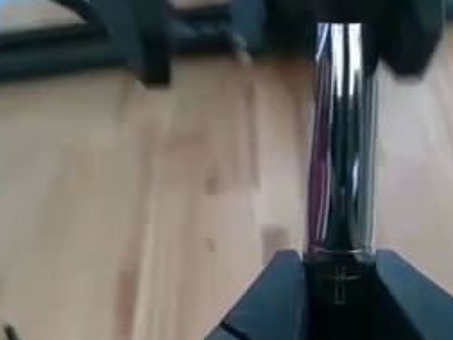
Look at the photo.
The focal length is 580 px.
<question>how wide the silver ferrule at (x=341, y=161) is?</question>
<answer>around 0.4 inches</answer>
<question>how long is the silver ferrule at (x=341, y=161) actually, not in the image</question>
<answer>around 1.6 inches</answer>
